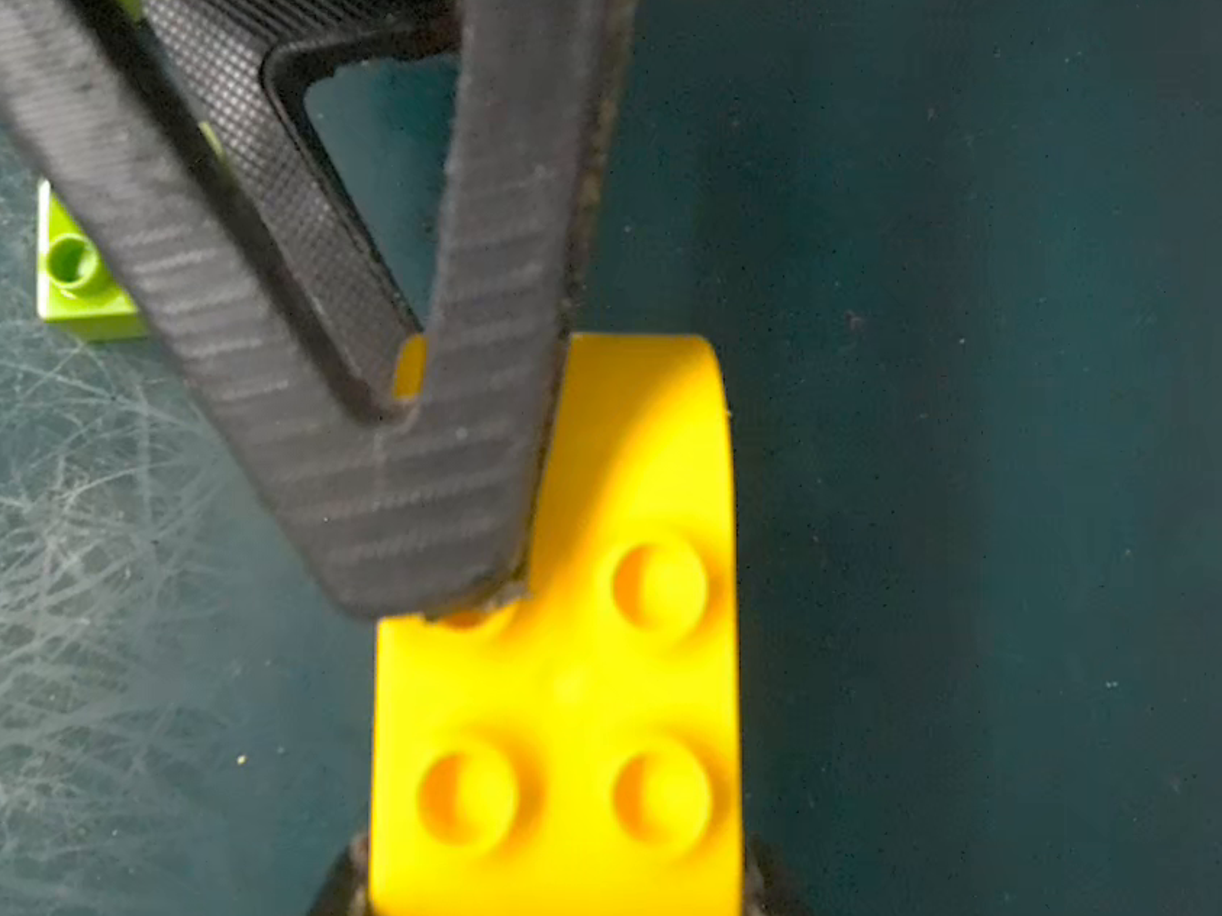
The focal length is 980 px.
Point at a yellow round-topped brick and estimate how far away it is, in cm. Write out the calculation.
Pixel: (564, 747)
Edge pixels: (374, 682), (738, 682)
Size in the image = 738 - 374 = 364 px
Physical size ≈ 3.3 cm
Depth = focal length × physical size / size in the image = 980 × 3.3 / 364 = 8.9 cm
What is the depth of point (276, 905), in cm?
17.3
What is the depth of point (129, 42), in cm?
7.7
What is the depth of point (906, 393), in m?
0.199
